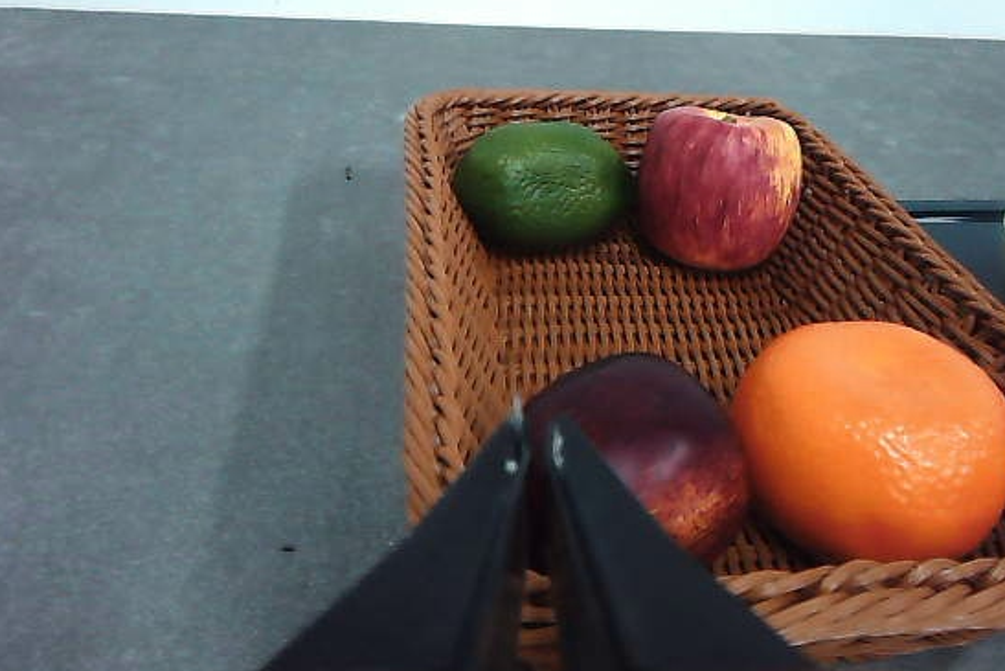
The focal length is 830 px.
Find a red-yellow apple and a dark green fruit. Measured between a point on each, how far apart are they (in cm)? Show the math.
Red-yellow apple: at (722, 184), depth ~ 34.4 cm
Dark green fruit: at (541, 184), depth ~ 35.5 cm
Gap across the image ~ 7.5 cm
Depth gap = 35.5 - 34.4 = 1.1 cm
Straight-line distance = sqrt(gap across the image**2 + depth gap**2) = sqrt(7.5**2 + 1.1**2) = 7.6 cm
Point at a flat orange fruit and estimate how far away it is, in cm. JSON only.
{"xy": [875, 440], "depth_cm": 21.7}
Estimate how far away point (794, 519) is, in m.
0.229
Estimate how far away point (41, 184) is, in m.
0.425
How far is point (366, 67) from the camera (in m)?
0.612
